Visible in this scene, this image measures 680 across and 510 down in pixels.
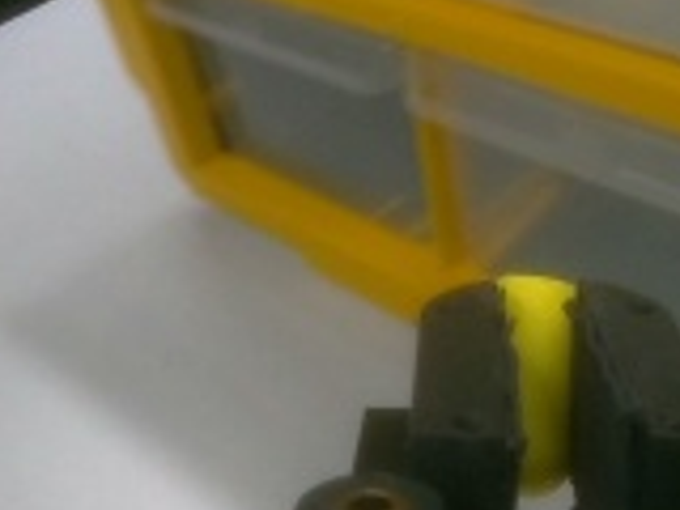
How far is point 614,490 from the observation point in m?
0.077

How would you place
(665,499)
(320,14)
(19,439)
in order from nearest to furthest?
(665,499)
(320,14)
(19,439)

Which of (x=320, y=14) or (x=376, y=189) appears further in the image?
(x=376, y=189)

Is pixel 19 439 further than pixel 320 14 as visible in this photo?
Yes

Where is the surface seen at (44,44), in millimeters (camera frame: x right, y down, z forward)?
(-154, -111, 517)

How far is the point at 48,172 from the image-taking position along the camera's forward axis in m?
0.426

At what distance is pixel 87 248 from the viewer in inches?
14.97

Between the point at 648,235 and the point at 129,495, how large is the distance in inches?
6.74

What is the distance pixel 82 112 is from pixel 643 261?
30.3 centimetres

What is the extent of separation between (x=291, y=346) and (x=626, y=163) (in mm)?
150

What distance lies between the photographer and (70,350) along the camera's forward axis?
1.108 feet

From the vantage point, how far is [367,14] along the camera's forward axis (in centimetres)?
24.7

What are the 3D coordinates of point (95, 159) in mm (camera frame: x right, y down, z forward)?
(-106, -42, 427)

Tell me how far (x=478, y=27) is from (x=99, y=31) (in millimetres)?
342

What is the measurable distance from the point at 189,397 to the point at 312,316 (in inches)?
1.98

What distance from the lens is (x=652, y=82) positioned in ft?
0.632

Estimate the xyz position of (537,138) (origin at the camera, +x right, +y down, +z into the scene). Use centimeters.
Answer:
(4.8, -2.8, 22.1)

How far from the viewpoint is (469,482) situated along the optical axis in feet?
0.242

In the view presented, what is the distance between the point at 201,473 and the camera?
286mm

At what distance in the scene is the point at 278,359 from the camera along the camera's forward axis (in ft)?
1.038

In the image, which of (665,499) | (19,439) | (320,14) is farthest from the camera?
(19,439)

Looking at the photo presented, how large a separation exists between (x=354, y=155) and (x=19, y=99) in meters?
0.235
